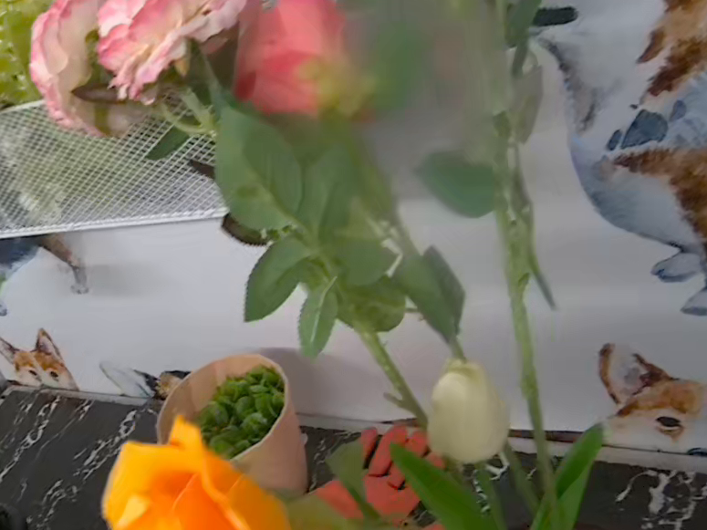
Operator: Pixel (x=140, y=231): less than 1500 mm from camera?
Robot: Yes.
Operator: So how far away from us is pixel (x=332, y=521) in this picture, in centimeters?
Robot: It's 20 cm away.
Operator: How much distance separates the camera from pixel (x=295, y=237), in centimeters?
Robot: The depth is 27 cm.
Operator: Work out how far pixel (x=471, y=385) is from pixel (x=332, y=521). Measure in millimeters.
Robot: They're about 89 mm apart.
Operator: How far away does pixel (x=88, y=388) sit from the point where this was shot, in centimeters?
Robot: 85 cm.
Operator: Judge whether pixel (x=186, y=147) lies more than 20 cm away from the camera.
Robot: Yes.
